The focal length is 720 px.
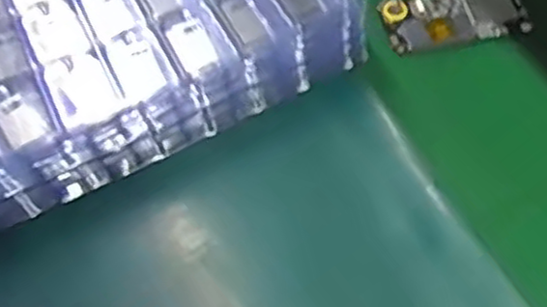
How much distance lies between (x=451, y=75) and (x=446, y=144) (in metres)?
0.058

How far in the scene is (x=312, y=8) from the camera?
1.758 ft

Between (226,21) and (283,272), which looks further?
(283,272)

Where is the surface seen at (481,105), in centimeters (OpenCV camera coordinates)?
(17.6, -4.1, 60.2)

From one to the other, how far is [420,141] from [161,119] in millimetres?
223

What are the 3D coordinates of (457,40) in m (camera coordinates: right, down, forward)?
(0.157, -0.097, 0.603)

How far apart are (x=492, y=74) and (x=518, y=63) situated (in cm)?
2.4

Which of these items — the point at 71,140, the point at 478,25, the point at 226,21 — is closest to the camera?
the point at 71,140

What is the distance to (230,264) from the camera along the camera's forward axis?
24.25 inches

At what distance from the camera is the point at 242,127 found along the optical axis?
22.80 inches

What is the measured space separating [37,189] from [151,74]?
0.114 metres

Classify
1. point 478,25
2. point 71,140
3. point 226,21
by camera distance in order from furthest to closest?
point 478,25 → point 226,21 → point 71,140

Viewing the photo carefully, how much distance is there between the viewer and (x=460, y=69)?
602 mm

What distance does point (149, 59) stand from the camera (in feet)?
1.730

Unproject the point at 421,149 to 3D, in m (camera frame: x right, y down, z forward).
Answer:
(0.126, -0.004, 0.607)

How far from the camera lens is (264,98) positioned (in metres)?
0.561

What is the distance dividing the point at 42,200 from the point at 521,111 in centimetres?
38.9

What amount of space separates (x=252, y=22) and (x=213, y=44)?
0.114ft

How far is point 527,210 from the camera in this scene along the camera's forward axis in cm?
61.8

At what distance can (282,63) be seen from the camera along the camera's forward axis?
536mm

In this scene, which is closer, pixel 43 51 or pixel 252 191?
pixel 43 51

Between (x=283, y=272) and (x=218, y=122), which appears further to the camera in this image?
(x=283, y=272)

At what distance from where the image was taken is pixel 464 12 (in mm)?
620
